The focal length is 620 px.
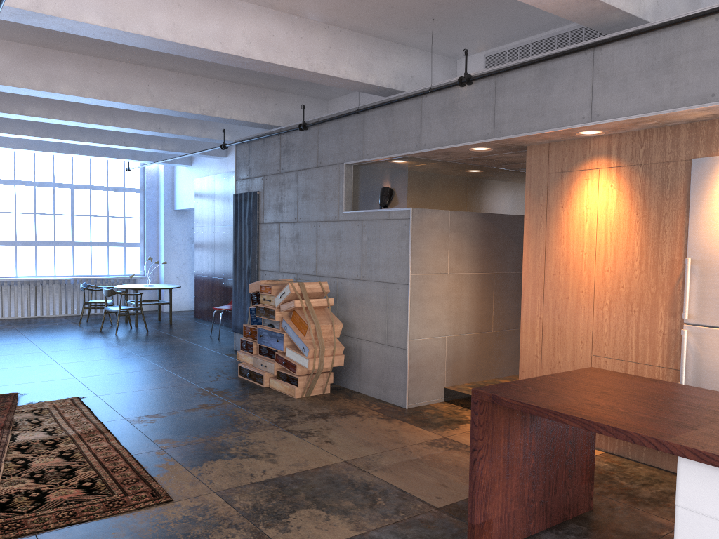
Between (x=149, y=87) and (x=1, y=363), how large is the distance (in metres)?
4.33

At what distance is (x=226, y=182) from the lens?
41.5 feet

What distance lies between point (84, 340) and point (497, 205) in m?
7.49

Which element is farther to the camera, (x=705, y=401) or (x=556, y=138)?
(x=556, y=138)

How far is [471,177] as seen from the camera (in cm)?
732

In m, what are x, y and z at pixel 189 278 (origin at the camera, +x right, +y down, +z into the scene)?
(-4.94, -0.10, 15.60)

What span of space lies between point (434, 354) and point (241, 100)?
15.3ft

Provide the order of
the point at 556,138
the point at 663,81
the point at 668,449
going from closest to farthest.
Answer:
the point at 668,449
the point at 663,81
the point at 556,138

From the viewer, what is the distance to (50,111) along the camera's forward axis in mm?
8940

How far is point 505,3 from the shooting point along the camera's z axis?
223 inches

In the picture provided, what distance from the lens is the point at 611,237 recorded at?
5240 mm

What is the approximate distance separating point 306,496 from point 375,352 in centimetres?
289

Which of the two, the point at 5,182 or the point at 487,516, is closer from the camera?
the point at 487,516

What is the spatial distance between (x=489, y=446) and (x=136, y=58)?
661 centimetres

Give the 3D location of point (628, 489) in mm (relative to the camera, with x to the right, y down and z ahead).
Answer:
(1770, 1508, 4541)

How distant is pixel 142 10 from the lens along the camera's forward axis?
5.20m

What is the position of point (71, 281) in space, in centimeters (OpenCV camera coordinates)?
(-723, -5, 1431)

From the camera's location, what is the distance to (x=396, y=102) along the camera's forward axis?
258 inches

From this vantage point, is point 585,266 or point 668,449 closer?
point 668,449

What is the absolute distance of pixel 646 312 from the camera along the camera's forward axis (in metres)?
5.01

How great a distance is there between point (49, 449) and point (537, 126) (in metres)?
4.85

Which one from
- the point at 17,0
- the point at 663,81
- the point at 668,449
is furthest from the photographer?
the point at 17,0

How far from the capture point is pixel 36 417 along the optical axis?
5968 millimetres
